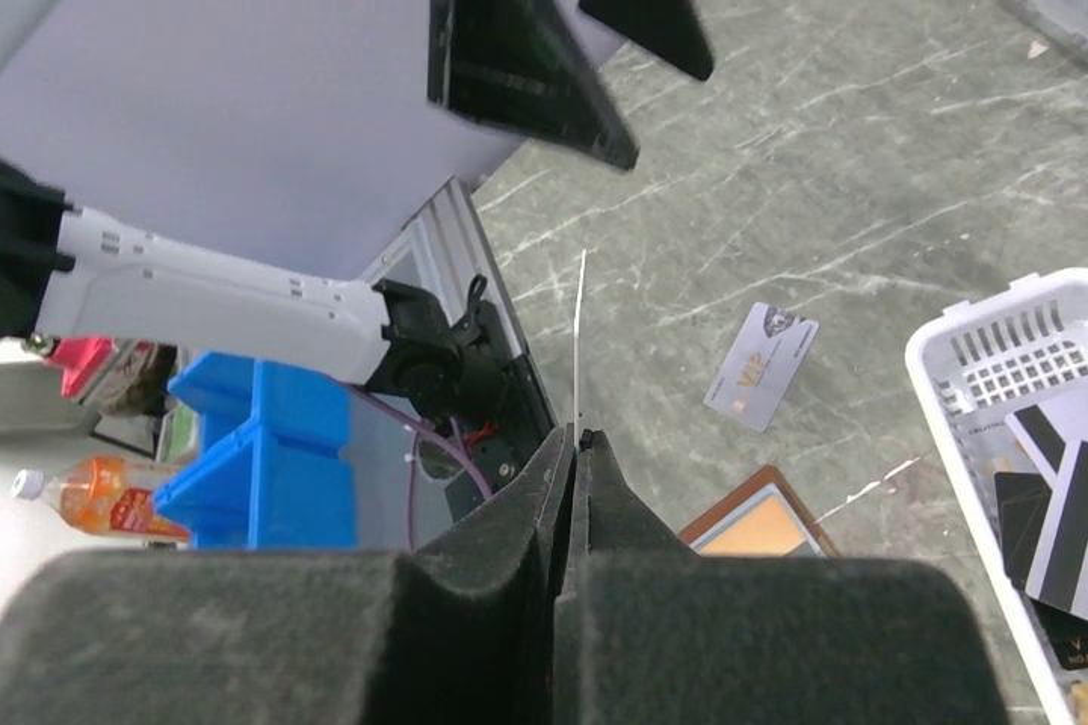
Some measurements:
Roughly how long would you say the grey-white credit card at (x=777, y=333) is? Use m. 0.084 m
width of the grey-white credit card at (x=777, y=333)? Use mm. 49 mm
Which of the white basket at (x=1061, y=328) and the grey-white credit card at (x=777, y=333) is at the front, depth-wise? the white basket
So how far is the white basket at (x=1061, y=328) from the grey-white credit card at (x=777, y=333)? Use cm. 16.9 cm
